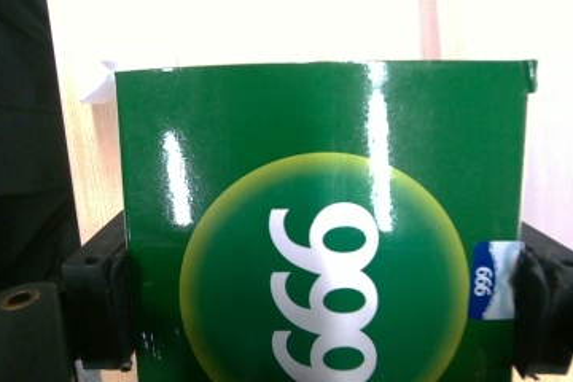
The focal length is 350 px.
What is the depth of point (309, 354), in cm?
7.1
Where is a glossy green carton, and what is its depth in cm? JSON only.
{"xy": [322, 177], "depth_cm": 6.5}
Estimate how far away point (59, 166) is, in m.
0.250
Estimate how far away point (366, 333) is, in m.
0.070
